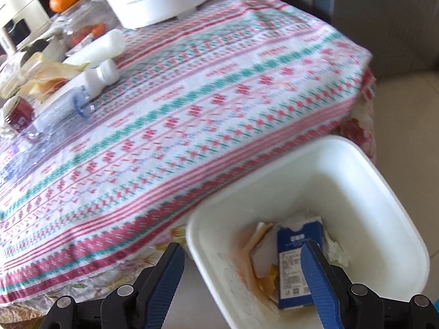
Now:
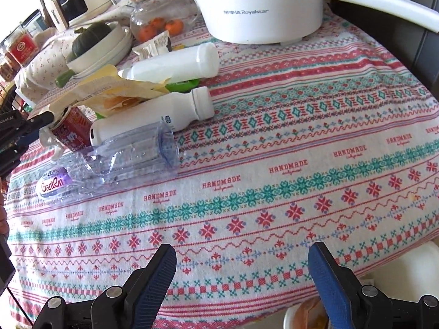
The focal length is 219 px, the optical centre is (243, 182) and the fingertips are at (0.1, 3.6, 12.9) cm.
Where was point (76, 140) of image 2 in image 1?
[25, 123]
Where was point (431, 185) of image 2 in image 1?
[304, 72]
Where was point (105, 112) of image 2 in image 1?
[42, 97]
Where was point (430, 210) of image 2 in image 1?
[305, 90]
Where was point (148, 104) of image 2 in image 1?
[70, 82]
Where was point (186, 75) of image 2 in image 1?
[100, 58]
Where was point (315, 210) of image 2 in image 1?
[188, 116]
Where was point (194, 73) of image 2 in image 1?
[105, 54]
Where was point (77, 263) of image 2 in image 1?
[25, 222]
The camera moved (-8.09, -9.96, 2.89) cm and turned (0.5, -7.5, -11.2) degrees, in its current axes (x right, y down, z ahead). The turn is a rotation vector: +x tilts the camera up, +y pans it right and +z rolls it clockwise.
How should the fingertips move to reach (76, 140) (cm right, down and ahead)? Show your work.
Same point in image 1: (25, 123)
Lens distortion: too large to triangulate
Depth by eye ≈ 21.8 cm
Right of the camera ≈ -21.5 cm
Down from the camera ≈ -5.4 cm
Offset = (right, down, depth) − fingertips = (-21.5, -5.4, 21.8) − (0.1, 3.6, 12.9) = (-21.6, -9.0, 8.9) cm
Between the fingers? no
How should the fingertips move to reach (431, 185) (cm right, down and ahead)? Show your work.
Same point in image 1: (304, 72)
Lens distortion: too large to triangulate
Depth by eye ≈ 16.6 cm
Right of the camera ≈ 19.5 cm
Down from the camera ≈ 0.2 cm
Offset = (right, down, depth) − fingertips = (19.5, 0.2, 16.6) − (0.1, 3.6, 12.9) = (19.4, -3.4, 3.7) cm
Between the fingers? no
